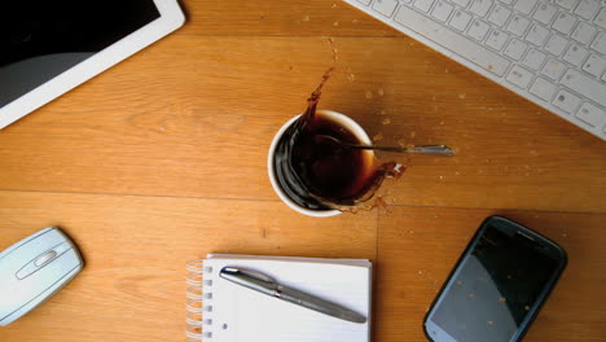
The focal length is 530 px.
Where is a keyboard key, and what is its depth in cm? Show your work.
Location: (453, 42)
Opposite edges: (398, 12), (506, 69)
Size in pixels = √((506 - 398)² + (69 - 12)²) = 122 px
True size ≈ 10.7 cm
Depth = focal length × true size / size in pixels = 530 × 10.7 / 122 = 46.5 cm
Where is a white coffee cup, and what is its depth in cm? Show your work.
Location: (272, 153)
Opposite edges: (282, 201), (342, 114)
Size in pixels = √((342 - 282)² + (201 - 114)²) = 106 px
True size ≈ 8.3 cm
Depth = focal length × true size / size in pixels = 530 × 8.3 / 106 = 41.5 cm
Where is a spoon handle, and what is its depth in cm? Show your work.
Location: (415, 149)
Opposite edges: (350, 145), (453, 152)
Size in pixels = √((453 - 350)² + (152 - 145)²) = 103 px
True size ≈ 9.0 cm
Depth = focal length × true size / size in pixels = 530 × 9.0 / 103 = 46.3 cm
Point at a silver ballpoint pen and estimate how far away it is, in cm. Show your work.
Location: (288, 293)
Opposite edges: (222, 270), (365, 320)
Size in pixels = √((365 - 222)² + (320 - 270)²) = 151 px
True size ≈ 13.7 cm
Depth = focal length × true size / size in pixels = 530 × 13.7 / 151 = 48.1 cm
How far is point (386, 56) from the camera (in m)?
0.48
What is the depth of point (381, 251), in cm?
48.7
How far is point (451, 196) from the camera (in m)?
0.48
